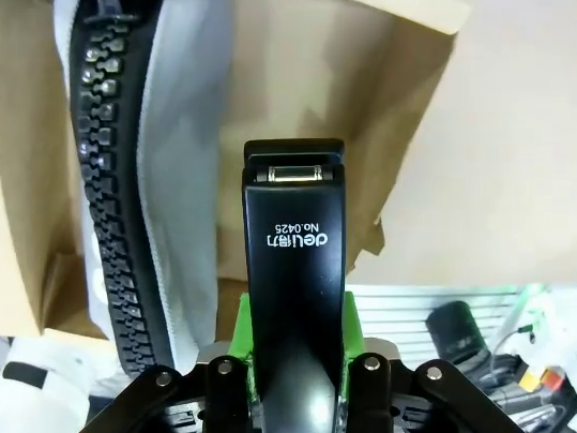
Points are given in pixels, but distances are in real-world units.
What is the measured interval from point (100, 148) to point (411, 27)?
0.16 m

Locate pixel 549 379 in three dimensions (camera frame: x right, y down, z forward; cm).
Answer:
(55.0, 33.8, 63.6)

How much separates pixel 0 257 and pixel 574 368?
0.75 m

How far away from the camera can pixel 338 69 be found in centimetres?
21.5

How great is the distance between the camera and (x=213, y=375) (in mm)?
108

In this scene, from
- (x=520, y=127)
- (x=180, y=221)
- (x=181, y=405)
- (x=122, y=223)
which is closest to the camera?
(x=181, y=405)

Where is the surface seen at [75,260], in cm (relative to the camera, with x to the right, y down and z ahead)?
(-15.8, 3.3, 25.9)

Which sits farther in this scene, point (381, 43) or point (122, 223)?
point (381, 43)

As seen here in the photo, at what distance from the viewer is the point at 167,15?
0.12m

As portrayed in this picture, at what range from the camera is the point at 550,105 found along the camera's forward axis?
239 mm

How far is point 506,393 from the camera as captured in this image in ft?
2.51

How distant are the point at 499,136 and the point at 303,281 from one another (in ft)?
0.72

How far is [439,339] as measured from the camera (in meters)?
0.57

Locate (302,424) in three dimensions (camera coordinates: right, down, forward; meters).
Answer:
(0.005, 0.074, 0.125)

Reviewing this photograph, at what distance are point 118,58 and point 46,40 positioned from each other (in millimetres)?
94

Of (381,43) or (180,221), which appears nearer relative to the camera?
(180,221)

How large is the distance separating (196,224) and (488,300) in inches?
22.71

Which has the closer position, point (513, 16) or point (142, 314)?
point (142, 314)

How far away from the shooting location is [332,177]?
109 millimetres

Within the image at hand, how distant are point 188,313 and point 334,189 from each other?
0.11m

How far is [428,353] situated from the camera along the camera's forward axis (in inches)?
26.21

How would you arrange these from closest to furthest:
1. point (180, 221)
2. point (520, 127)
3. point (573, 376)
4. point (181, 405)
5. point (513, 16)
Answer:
1. point (181, 405)
2. point (180, 221)
3. point (513, 16)
4. point (520, 127)
5. point (573, 376)

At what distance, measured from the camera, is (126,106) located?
11.5 cm
